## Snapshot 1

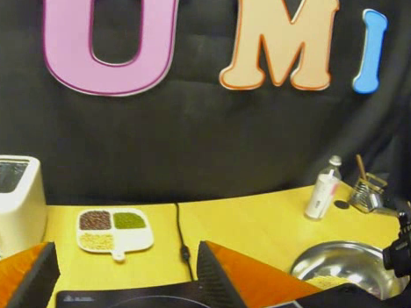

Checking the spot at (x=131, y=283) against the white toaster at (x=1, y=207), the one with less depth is the white toaster at (x=1, y=207).
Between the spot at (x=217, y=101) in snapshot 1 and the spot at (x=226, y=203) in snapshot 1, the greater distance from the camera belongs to the spot at (x=226, y=203) in snapshot 1.
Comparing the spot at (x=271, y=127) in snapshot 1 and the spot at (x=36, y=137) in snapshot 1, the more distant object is the spot at (x=271, y=127) in snapshot 1.
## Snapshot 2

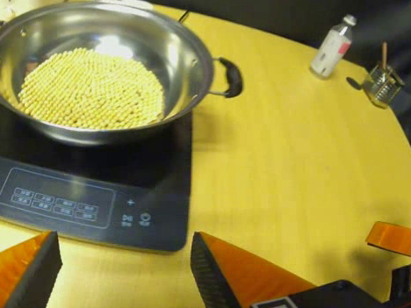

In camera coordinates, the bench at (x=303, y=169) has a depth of 43.7 cm.
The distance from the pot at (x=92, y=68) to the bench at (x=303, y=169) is 35.9 cm.
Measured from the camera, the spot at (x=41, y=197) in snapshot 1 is 50.0 cm away.
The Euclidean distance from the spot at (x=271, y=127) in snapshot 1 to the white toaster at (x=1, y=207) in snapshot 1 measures 62.5 cm.
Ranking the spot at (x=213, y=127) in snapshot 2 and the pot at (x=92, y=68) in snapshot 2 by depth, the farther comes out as the spot at (x=213, y=127) in snapshot 2.
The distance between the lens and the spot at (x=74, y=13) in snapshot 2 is 29.9 cm.
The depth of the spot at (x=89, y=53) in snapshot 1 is 47.6 cm.
